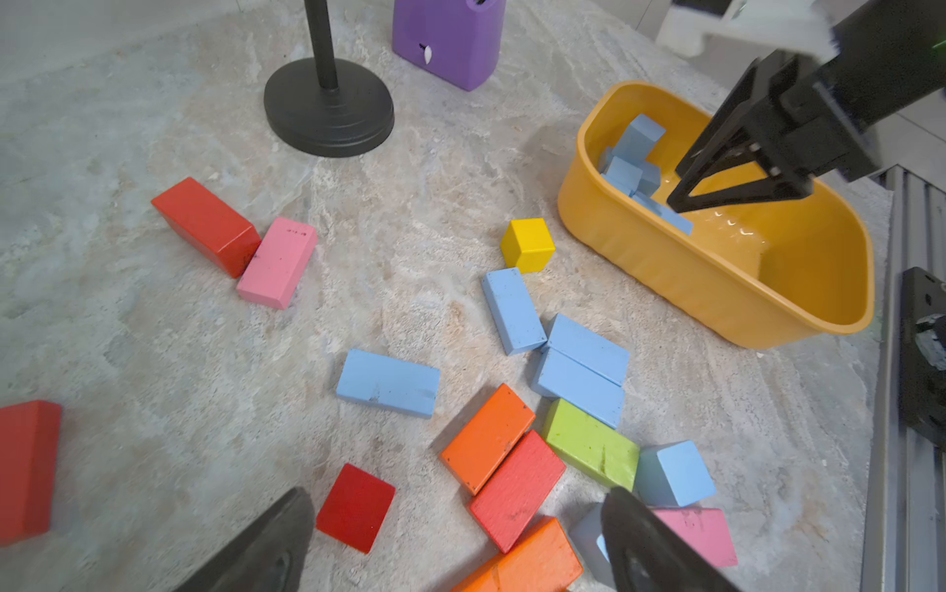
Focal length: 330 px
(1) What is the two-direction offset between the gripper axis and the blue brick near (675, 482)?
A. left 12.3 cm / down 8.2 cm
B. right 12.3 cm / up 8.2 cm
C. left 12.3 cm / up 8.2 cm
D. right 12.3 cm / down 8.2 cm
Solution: D.
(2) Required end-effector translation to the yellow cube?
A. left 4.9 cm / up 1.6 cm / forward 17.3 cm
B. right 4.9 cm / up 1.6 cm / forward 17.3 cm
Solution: B.
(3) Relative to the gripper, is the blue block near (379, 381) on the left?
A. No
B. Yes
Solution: B.
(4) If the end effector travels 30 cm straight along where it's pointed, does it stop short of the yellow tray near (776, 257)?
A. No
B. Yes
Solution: A.
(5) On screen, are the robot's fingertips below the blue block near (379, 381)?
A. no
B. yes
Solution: B.
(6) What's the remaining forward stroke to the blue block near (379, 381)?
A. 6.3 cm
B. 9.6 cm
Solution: B.
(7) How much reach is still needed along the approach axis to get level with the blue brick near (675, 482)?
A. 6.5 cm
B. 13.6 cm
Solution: A.
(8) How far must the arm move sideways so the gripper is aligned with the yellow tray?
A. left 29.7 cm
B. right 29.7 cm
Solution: B.
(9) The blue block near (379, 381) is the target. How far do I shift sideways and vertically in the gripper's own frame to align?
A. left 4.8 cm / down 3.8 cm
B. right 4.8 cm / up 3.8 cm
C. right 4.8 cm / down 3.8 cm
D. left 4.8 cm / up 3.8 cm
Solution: A.
